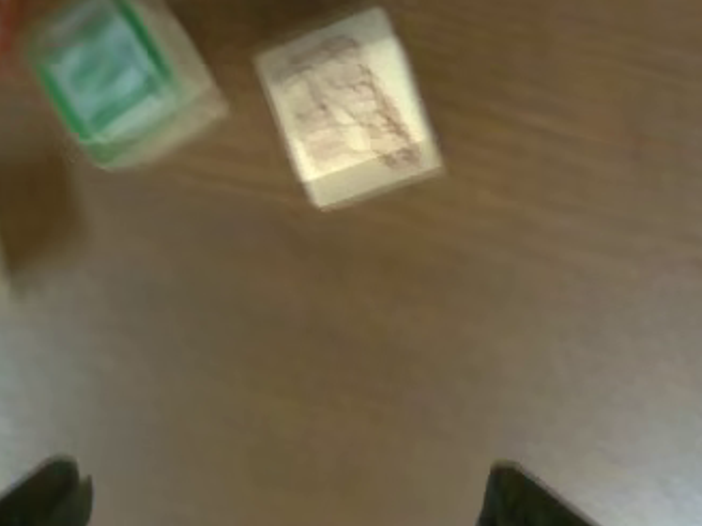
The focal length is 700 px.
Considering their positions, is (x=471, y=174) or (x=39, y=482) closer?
(x=39, y=482)

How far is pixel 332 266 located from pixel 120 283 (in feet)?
0.211

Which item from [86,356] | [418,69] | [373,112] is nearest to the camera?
[373,112]

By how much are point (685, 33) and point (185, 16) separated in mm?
127

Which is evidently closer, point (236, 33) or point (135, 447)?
point (236, 33)

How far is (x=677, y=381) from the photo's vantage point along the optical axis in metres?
0.191

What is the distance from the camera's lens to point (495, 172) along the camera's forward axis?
185mm

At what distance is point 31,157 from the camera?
0.199 m

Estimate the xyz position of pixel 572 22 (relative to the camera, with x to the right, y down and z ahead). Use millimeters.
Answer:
(54, -60, 176)

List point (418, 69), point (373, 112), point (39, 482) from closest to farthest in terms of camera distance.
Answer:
point (39, 482) < point (373, 112) < point (418, 69)

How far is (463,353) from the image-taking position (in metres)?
0.196

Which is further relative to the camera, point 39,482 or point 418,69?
point 418,69

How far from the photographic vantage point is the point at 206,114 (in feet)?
0.593

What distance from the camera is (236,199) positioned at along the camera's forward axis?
194 mm

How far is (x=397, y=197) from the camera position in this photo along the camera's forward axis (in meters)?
0.189

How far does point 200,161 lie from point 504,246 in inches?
3.40

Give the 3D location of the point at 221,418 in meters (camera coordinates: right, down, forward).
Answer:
(-0.039, 0.047, 0.207)

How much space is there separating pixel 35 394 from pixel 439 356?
0.417 feet

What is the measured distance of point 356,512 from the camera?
0.208m

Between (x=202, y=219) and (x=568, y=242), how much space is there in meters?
0.099

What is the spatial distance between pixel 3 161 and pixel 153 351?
0.074 metres

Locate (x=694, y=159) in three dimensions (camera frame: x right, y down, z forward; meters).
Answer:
(0.084, -0.026, 0.180)

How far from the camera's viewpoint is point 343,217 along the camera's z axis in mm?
192
